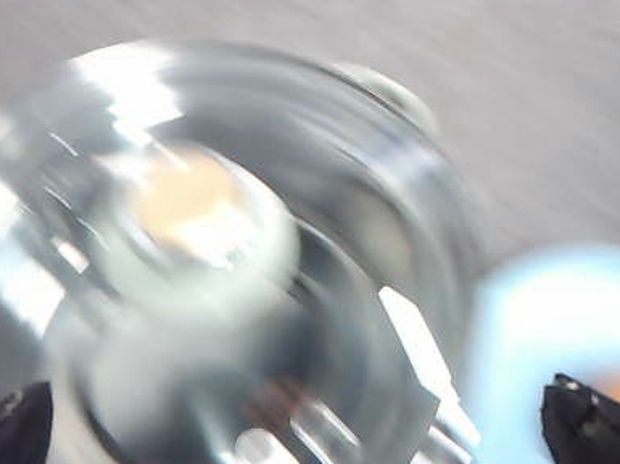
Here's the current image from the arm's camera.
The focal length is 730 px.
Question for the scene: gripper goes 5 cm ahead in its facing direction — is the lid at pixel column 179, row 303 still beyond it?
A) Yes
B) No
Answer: A
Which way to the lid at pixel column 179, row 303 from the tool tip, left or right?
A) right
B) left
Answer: B
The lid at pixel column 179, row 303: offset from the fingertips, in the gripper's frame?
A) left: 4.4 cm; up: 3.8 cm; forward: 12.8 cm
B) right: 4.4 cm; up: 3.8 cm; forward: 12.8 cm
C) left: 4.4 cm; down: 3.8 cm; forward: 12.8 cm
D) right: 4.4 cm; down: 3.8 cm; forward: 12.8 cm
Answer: C
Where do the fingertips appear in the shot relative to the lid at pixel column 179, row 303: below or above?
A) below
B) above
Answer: A
